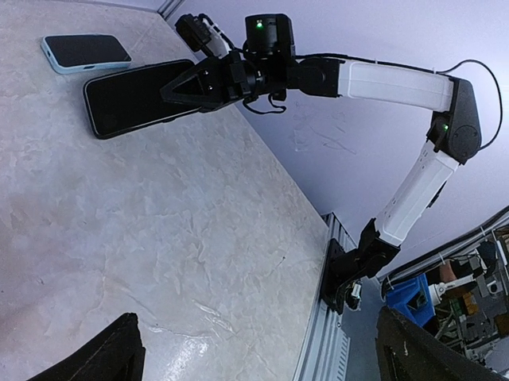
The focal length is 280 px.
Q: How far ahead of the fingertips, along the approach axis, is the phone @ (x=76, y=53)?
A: About 11.6 inches, forward only.
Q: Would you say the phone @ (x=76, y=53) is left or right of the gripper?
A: I'm going with left.
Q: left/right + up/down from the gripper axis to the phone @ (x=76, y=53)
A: It's 9.7 inches left and 5.0 inches up.
